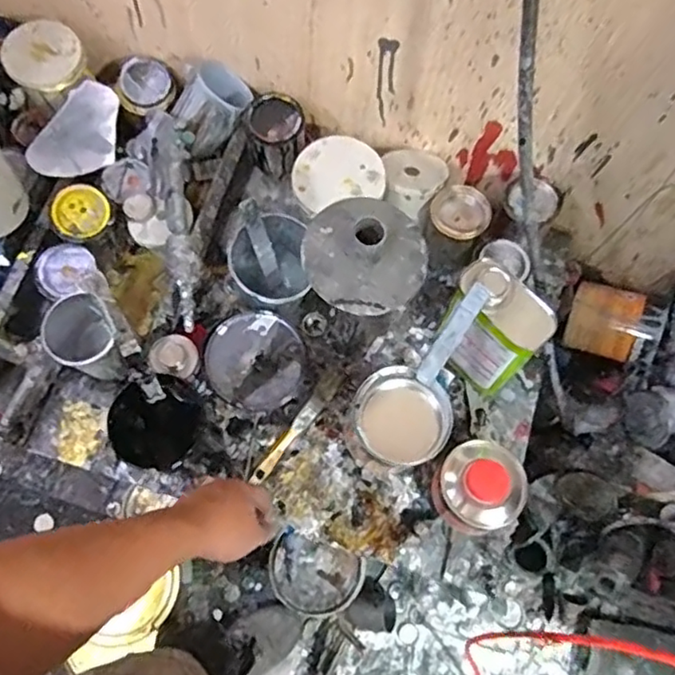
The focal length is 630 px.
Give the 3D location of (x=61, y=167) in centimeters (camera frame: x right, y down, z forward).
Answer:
(-34.4, -21.2, 79.0)

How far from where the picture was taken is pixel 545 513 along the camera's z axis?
1.072 metres

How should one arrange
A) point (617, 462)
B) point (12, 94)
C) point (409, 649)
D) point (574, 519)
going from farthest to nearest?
1. point (409, 649)
2. point (574, 519)
3. point (617, 462)
4. point (12, 94)

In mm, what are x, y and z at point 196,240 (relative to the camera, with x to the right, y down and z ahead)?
(-171, -118, 769)

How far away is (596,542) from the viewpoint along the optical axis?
1.026 m

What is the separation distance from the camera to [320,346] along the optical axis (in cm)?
84.5

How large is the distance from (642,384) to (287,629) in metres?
0.778

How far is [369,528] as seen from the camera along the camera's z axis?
788mm

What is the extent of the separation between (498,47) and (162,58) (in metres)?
0.434

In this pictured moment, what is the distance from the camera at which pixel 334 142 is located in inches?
31.14

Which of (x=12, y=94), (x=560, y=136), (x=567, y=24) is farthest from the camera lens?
(x=12, y=94)

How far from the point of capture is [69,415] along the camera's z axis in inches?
31.44

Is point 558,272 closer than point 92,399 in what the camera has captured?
No

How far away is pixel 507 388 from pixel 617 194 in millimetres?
289

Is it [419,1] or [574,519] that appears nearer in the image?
[419,1]

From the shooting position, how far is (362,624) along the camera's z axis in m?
1.263

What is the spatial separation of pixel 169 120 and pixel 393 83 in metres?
0.278

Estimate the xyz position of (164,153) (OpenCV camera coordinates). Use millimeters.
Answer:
(-211, -224, 771)

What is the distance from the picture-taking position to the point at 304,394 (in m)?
0.820

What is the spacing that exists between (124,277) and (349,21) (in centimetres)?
43.3

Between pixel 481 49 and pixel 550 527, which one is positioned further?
pixel 550 527

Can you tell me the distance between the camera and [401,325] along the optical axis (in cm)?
86.3

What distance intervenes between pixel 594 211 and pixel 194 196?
0.558 metres
